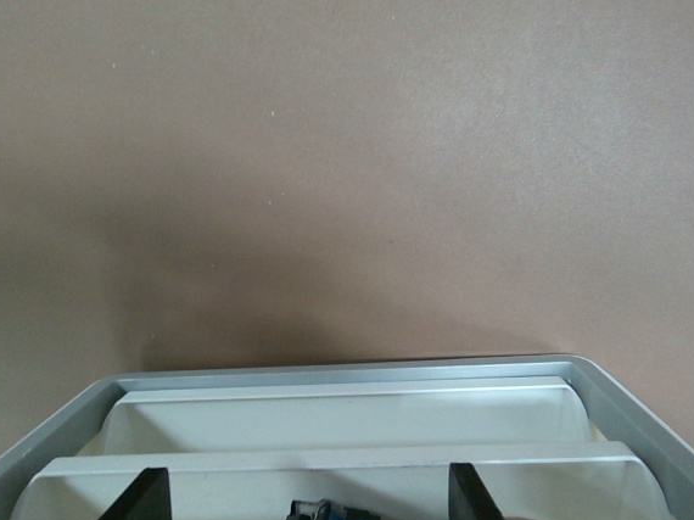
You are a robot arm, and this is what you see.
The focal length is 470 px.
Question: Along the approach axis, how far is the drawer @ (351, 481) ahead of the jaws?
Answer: 3.0cm

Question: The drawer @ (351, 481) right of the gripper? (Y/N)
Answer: Y

